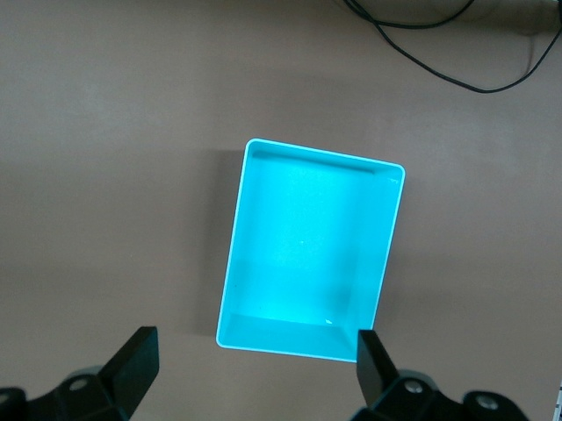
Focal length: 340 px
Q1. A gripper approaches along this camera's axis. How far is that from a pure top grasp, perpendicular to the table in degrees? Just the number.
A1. 8

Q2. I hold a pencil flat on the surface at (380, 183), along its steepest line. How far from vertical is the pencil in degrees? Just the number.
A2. 7

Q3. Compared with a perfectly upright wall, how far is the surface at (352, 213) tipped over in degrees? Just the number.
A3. 89

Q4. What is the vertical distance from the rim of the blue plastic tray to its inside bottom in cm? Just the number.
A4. 9.8

